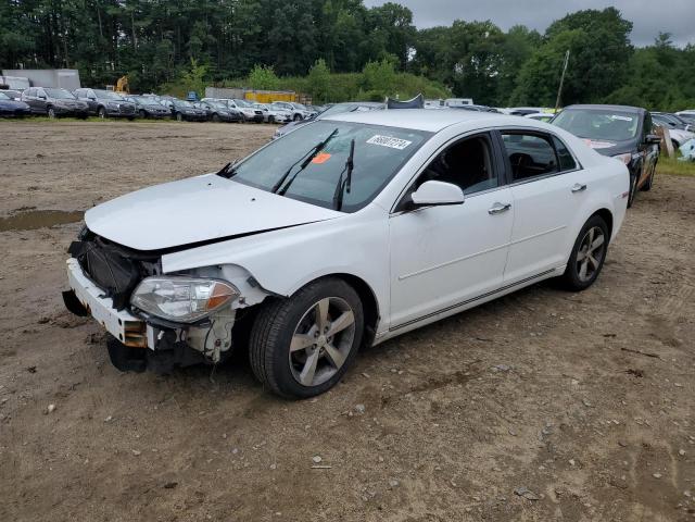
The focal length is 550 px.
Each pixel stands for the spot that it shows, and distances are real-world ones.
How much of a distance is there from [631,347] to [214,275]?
319cm

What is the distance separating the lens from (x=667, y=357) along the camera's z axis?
160 inches

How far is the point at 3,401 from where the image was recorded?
10.5 feet

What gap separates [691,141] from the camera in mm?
16953

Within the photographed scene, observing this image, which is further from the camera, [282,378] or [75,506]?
[282,378]

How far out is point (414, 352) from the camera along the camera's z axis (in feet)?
13.0

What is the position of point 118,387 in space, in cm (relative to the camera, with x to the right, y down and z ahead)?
(-139, 77, 337)

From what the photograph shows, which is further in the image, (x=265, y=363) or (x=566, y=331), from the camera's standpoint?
(x=566, y=331)

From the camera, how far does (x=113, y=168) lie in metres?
12.2

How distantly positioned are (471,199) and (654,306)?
242 centimetres

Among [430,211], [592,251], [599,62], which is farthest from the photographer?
[599,62]

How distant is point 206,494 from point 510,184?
9.72 feet

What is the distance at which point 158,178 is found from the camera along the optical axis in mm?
10945

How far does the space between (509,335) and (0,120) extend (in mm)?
27216

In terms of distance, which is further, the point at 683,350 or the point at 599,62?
the point at 599,62

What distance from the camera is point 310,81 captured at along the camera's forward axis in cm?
6850

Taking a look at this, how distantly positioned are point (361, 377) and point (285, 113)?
35574mm

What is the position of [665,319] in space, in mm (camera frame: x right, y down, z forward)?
(2736, 500, 4766)

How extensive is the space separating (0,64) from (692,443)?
91.2 metres

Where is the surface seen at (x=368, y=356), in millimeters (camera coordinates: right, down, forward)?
(148, 664, 3869)

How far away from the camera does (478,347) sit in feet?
13.4

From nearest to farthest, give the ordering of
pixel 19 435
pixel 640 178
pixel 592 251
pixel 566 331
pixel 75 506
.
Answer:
pixel 75 506 < pixel 19 435 < pixel 566 331 < pixel 592 251 < pixel 640 178

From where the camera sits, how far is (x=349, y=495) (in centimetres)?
259
